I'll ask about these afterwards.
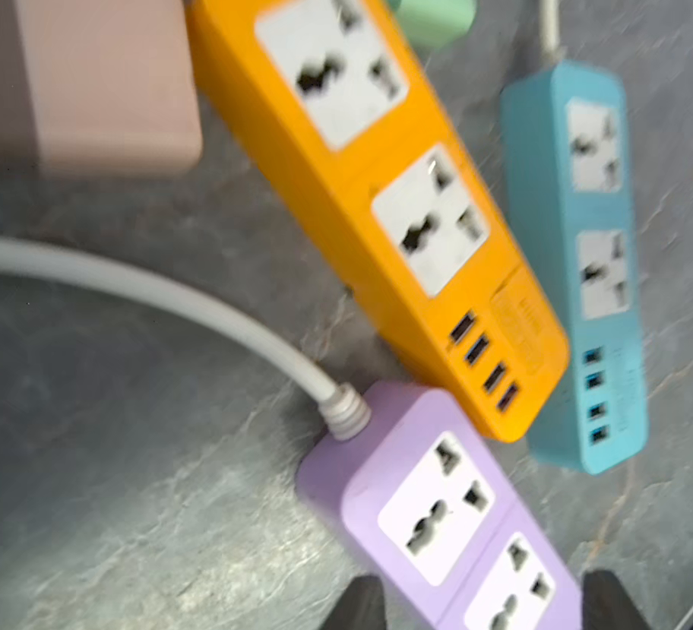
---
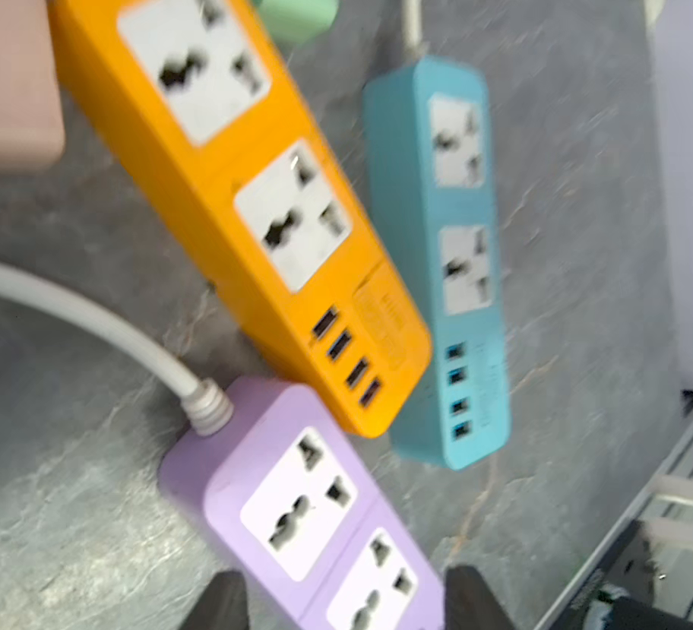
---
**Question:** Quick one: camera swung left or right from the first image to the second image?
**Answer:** Right.

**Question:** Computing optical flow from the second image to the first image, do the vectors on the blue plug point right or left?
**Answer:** Right.

